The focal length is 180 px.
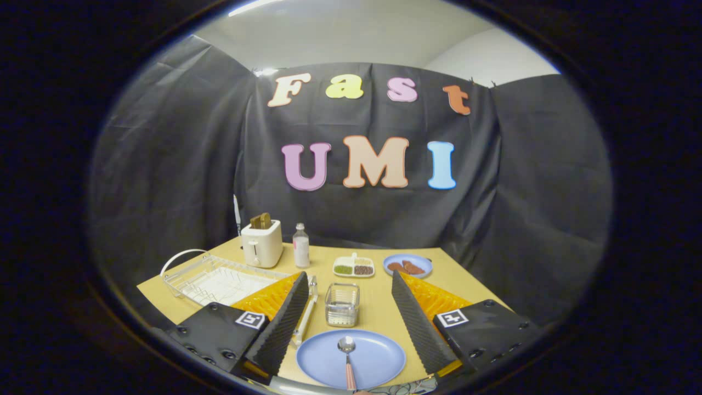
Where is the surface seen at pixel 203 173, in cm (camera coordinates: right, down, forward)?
(-82.4, -19.6, 71.3)

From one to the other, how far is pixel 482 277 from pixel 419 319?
1203 millimetres

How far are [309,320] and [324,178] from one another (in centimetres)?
79.4

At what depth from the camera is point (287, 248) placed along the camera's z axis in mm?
816

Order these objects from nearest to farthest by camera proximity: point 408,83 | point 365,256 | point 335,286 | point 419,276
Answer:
point 335,286 → point 419,276 → point 365,256 → point 408,83

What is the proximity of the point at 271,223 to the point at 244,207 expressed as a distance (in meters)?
0.464

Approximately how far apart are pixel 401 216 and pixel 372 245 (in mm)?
256

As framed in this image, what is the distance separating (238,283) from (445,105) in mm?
1495

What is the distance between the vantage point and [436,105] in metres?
0.883

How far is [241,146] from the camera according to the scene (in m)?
0.963

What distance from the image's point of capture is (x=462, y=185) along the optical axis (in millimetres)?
902

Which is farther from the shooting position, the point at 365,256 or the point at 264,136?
the point at 264,136

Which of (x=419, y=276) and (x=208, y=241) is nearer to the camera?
(x=419, y=276)

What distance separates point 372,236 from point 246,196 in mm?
837

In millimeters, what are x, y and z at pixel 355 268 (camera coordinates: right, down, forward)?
(5, 279, 644)

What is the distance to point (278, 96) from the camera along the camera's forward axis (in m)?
0.905

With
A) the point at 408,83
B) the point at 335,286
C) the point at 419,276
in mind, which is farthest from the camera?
the point at 408,83

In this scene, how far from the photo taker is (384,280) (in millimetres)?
573

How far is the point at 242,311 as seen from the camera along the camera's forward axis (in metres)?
0.063

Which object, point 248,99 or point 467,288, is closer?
point 467,288

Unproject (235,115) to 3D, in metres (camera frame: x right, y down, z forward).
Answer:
(-0.783, -0.678, 0.849)

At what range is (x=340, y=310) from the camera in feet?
1.110

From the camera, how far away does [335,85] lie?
901mm
